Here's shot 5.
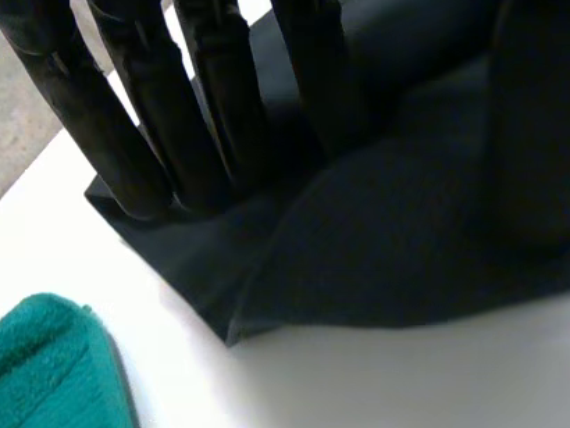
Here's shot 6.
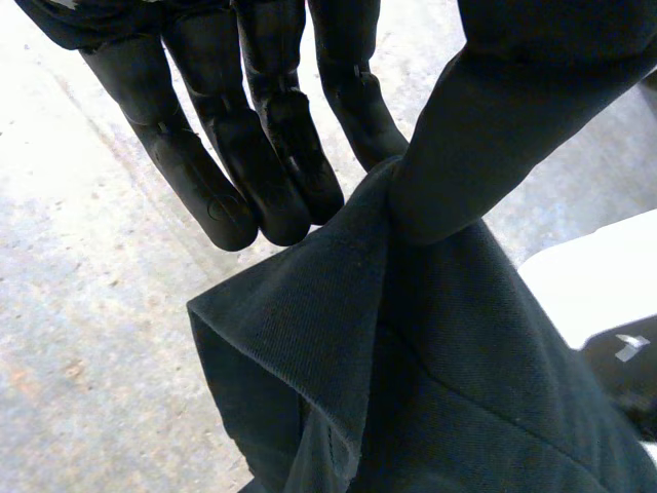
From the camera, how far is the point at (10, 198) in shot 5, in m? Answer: Looks like 0.47 meters.
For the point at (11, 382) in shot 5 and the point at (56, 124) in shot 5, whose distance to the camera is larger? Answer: the point at (56, 124) in shot 5
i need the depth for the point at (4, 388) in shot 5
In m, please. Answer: I'd estimate 0.20 meters.
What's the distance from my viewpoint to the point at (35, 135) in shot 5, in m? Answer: The camera is 0.50 meters from the point at (35, 135) in shot 5.
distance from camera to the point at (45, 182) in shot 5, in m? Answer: Around 0.43 meters.
